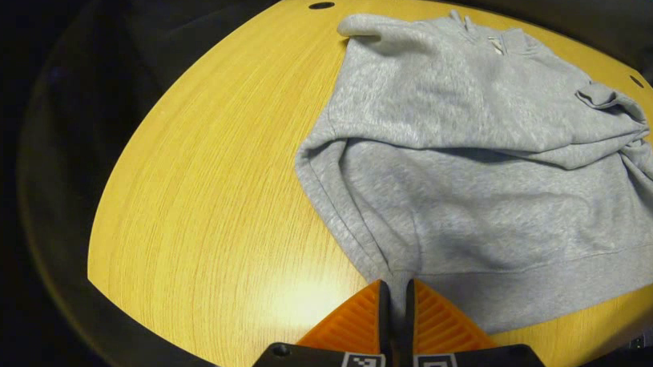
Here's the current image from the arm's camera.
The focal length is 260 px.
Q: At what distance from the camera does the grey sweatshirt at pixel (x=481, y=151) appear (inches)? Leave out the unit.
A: 6.7
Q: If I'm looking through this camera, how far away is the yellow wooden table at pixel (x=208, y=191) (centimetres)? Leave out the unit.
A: 20.2
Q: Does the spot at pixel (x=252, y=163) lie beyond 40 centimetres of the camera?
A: nope
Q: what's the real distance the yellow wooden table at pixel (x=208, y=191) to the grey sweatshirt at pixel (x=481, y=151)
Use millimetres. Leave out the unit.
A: 224
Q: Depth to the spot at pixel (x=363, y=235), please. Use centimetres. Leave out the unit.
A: 15.0
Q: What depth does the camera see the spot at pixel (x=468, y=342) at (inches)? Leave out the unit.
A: 2.7
